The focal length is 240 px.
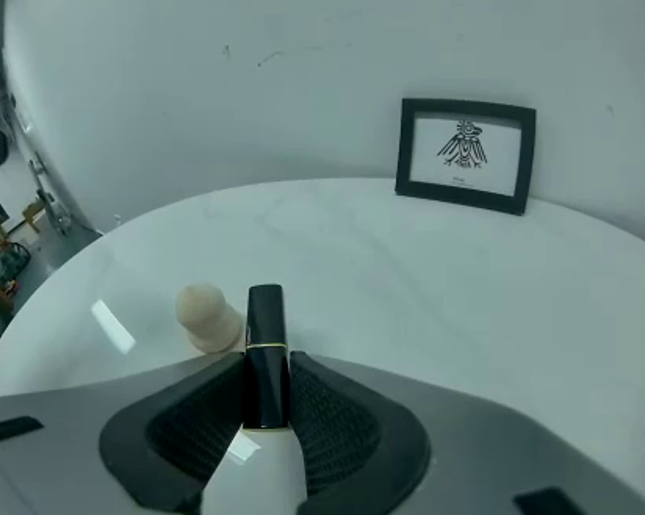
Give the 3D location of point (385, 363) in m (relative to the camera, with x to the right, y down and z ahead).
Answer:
(0.043, 0.070, 0.153)

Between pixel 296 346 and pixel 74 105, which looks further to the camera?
pixel 74 105

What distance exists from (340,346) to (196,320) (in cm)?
9.9

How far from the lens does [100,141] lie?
1.952 ft

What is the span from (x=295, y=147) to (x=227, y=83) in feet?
0.54

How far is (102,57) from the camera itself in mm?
324

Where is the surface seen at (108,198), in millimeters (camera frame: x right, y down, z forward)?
(-1128, -313, 910)

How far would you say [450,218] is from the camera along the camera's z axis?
25.4 cm

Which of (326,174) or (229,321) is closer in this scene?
(229,321)

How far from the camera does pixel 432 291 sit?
0.624 ft

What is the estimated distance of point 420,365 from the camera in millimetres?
150

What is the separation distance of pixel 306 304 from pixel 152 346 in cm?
13.9

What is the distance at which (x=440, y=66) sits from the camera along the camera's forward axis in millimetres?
214

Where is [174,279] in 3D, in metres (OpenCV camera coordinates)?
(-0.158, 0.026, 0.222)

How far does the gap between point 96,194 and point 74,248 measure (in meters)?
1.79

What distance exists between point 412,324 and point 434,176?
0.18 m

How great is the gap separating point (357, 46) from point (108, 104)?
749 millimetres

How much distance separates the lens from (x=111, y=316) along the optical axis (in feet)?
0.61

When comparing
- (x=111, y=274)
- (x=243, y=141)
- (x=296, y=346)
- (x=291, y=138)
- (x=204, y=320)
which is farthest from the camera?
(x=243, y=141)

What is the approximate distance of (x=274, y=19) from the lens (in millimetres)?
226

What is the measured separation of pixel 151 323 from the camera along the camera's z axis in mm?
182

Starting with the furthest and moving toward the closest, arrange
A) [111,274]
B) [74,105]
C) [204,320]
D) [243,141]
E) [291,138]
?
[74,105]
[243,141]
[291,138]
[111,274]
[204,320]

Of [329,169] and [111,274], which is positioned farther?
[329,169]
